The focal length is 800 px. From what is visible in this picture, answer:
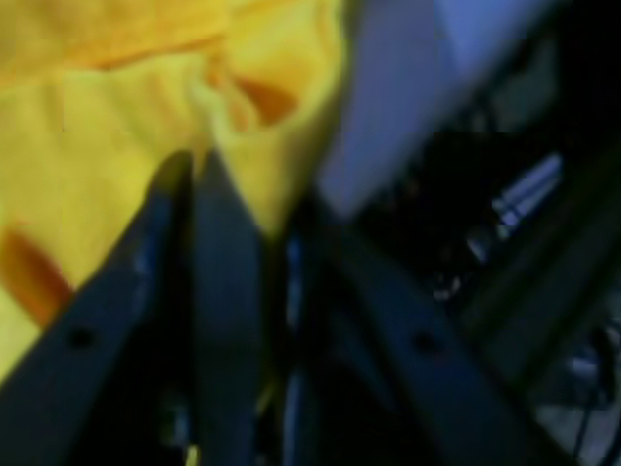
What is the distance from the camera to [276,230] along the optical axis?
99 millimetres

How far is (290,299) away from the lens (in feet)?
0.312

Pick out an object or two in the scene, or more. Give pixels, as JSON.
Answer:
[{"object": "bunched cloth", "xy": [134, 38]}]

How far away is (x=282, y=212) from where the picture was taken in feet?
0.330

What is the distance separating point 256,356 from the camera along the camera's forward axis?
91 millimetres

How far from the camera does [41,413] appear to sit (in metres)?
0.069

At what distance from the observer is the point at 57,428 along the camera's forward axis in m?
0.067
